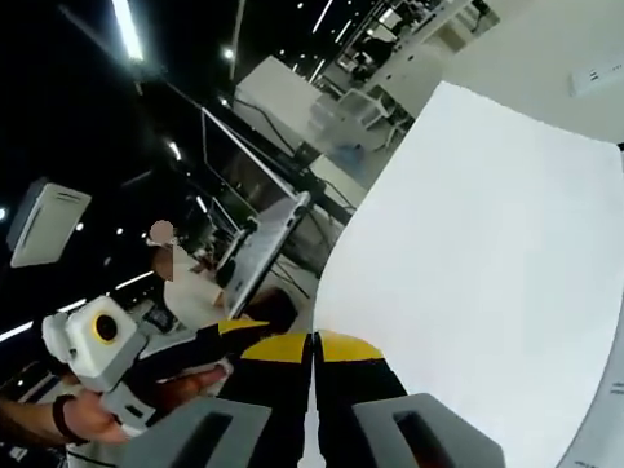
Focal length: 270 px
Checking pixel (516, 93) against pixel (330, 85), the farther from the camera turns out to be pixel (330, 85).
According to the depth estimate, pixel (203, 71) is 3.36 m from the camera.
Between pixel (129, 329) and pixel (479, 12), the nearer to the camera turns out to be pixel (129, 329).
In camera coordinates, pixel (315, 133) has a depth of 4.07 m.
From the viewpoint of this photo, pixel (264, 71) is 4.13 m away.
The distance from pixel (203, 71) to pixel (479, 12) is 4.81 m.
